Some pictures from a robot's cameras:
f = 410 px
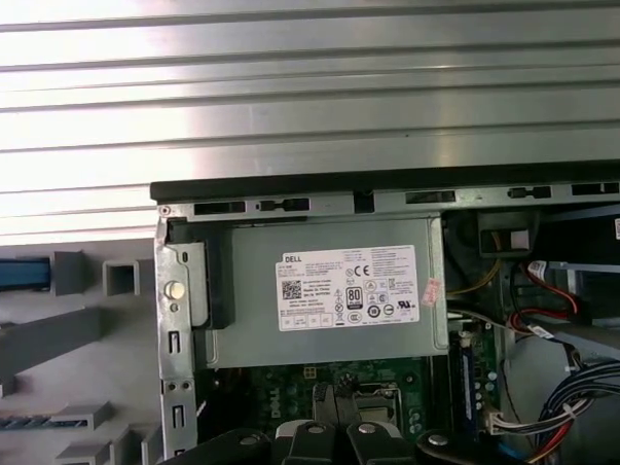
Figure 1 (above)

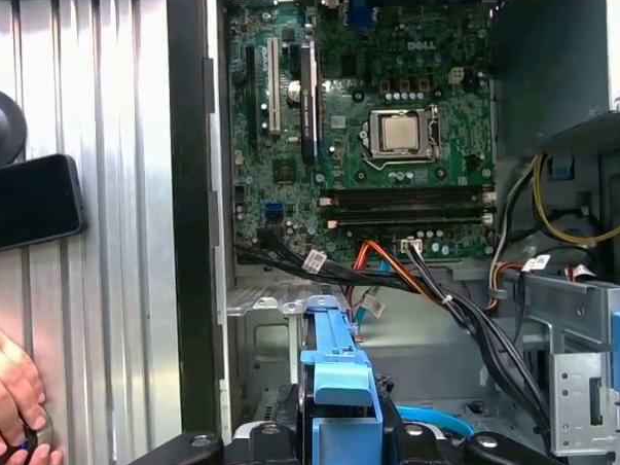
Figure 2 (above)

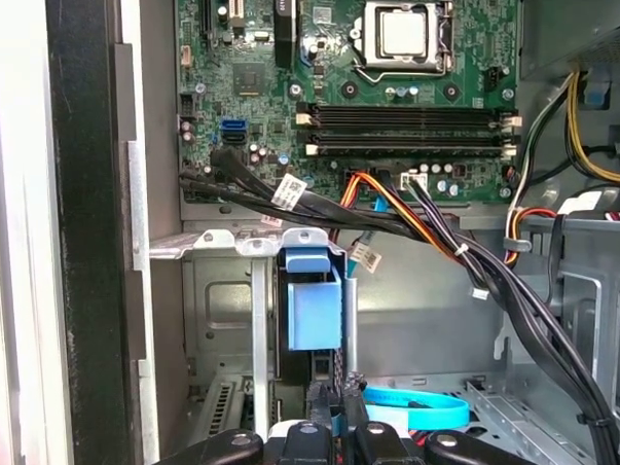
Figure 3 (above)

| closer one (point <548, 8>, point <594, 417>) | point <594, 417> |
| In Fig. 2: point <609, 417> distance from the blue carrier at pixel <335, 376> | 21.2 cm |
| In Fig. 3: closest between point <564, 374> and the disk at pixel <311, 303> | the disk at pixel <311, 303> |
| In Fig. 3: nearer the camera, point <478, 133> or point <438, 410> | point <438, 410> |
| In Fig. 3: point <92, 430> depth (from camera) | 13.6 cm |
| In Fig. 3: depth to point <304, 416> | 16.5 cm |
